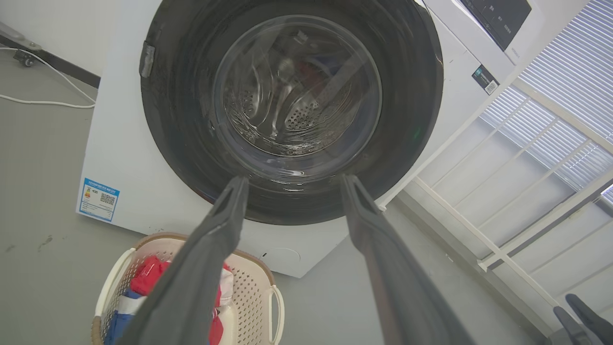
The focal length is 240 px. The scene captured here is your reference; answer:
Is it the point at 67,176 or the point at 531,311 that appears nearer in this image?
the point at 67,176

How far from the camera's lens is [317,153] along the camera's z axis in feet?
1.735

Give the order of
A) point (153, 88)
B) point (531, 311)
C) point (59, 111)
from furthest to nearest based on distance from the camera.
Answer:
point (531, 311)
point (59, 111)
point (153, 88)

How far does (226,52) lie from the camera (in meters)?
0.368

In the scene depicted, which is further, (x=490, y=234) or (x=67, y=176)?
(x=490, y=234)

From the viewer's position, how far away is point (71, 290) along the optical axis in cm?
42.9

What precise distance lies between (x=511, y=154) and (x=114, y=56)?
2104mm

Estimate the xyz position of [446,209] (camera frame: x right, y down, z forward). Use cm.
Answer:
(112.6, 34.0, 186.2)

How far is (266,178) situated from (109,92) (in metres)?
0.306

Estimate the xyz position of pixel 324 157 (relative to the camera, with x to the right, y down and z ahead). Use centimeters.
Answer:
(4.3, -2.0, 53.0)

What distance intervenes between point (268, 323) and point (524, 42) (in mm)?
721

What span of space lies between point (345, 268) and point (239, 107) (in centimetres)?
75.9

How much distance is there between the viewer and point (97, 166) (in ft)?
1.470

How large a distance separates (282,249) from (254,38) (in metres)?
0.505

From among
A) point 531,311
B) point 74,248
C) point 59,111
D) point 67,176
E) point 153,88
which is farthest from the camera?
point 531,311

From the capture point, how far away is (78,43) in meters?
0.814

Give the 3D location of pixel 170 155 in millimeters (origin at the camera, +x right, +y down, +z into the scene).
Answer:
(-237, -18, 414)

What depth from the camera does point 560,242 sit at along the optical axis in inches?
57.09

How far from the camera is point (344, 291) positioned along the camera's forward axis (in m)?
0.833

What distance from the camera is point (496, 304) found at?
4.955 ft

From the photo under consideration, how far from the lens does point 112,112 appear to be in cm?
39.5

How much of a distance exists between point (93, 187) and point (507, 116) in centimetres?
215.0

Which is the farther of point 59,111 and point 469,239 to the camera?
point 469,239
